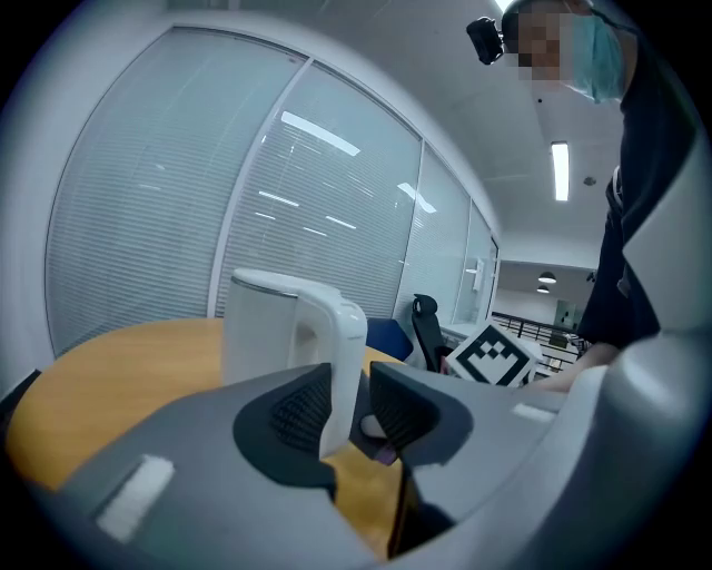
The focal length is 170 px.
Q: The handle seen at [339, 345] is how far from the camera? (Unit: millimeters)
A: Approximately 110 millimeters.
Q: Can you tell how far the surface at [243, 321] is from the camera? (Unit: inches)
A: The surface at [243, 321] sits about 5.9 inches away.
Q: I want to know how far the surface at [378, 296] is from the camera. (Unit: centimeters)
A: It's 111.6 centimeters away.
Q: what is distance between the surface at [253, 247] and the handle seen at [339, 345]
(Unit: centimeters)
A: Estimated: 74.8 centimeters.
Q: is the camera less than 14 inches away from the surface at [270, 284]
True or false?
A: True
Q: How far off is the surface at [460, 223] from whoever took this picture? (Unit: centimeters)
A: That's 168.9 centimeters.
